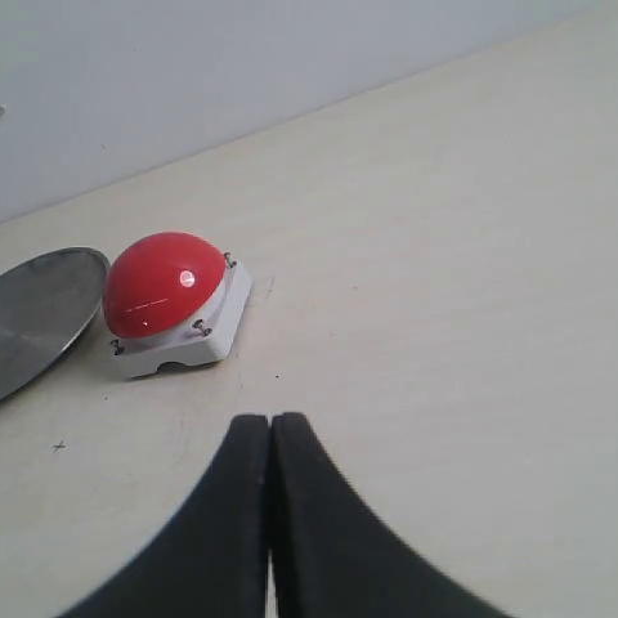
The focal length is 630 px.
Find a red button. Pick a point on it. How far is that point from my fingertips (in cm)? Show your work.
Where the fingertips would meet: pixel (271, 463), depth ≈ 12.0 cm
Red button: pixel (166, 276), depth ≈ 40.9 cm
Forward = object depth − fingertip depth = 40.9 − 12.0 = 28.9 cm
Right of the fingertips ≈ -6.4 cm
Down from the fingertips ≈ -4.0 cm
Straight-line distance = √(forward² + right² + down²) = √(28.9² + (-6.4)² + (-4.0)²) = 29.9 cm
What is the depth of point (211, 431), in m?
0.377
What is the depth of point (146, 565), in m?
0.071
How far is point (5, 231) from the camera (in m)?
0.787
